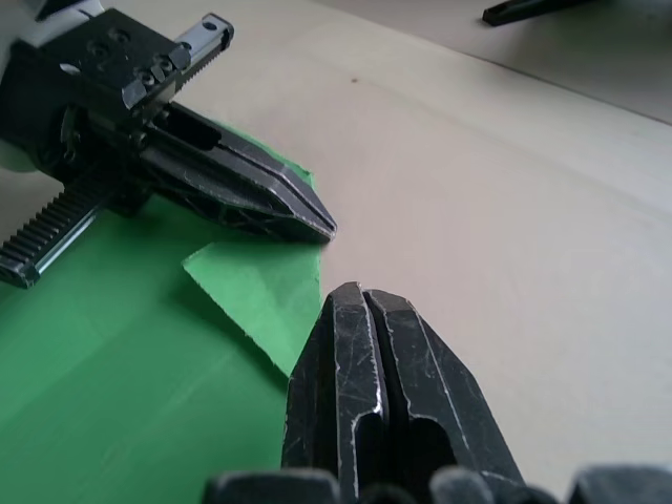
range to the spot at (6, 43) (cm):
11.5
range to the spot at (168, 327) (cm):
14.1
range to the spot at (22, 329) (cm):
14.3
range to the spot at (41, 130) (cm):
12.7
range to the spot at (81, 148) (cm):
13.9
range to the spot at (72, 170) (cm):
14.1
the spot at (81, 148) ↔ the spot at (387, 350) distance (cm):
12.9
